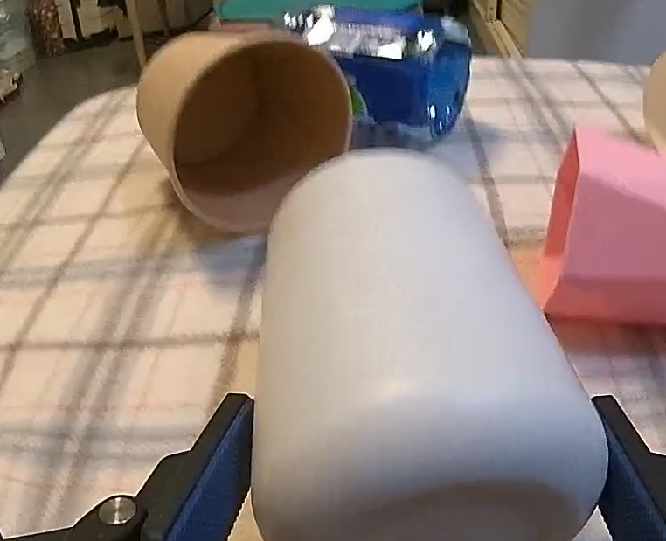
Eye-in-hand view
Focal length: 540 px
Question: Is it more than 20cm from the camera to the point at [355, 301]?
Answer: no

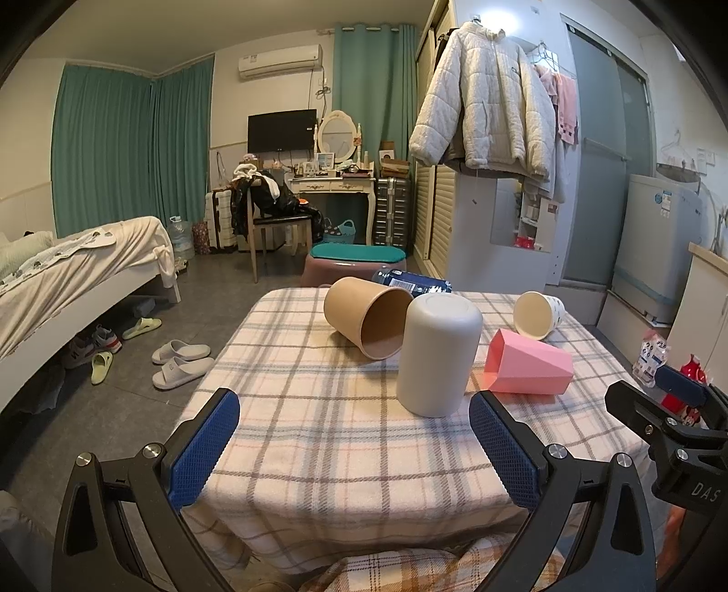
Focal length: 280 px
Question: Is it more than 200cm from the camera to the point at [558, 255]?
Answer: no

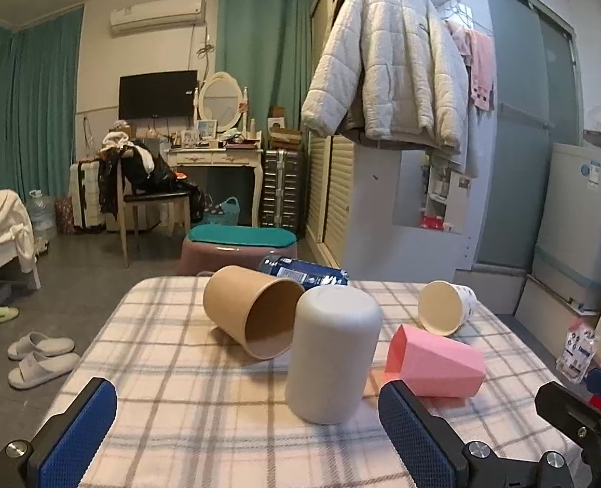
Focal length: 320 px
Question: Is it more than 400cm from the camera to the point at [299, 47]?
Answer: no

